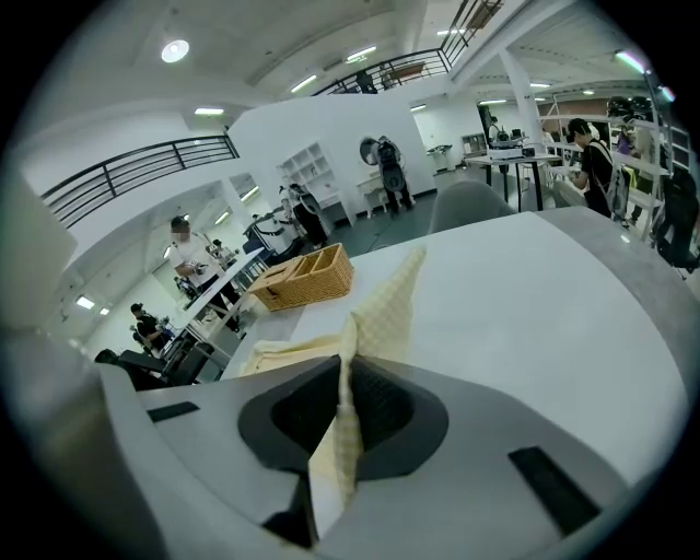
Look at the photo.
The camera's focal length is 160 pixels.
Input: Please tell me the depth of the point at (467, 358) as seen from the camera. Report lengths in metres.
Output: 0.183 metres
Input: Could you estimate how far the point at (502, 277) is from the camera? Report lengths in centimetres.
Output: 24.7 centimetres
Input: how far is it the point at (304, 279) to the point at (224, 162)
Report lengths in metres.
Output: 4.621 metres
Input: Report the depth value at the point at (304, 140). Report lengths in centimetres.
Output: 282.8 centimetres
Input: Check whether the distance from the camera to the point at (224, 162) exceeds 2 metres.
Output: Yes
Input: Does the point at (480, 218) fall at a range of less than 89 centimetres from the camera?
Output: Yes
